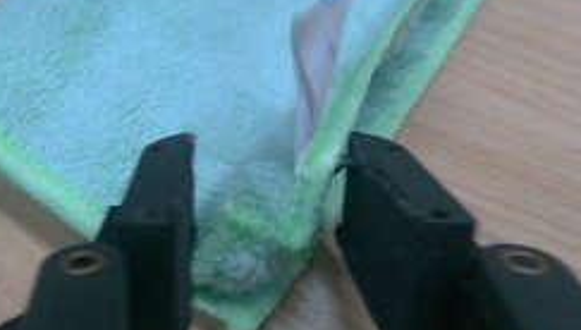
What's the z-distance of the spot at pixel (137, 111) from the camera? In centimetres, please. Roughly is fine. The range from the camera to the spot at pixel (137, 111) is 13 cm.
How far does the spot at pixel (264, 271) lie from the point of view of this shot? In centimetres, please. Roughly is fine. The distance from the camera to the spot at pixel (264, 271) is 9 cm.
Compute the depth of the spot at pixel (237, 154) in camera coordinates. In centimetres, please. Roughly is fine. Looking through the camera, the spot at pixel (237, 154) is about 11 cm away.
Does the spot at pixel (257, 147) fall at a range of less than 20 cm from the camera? Yes.
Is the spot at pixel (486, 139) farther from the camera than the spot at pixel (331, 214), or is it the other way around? Of the spot at pixel (486, 139) and the spot at pixel (331, 214), the one sitting further away is the spot at pixel (486, 139).
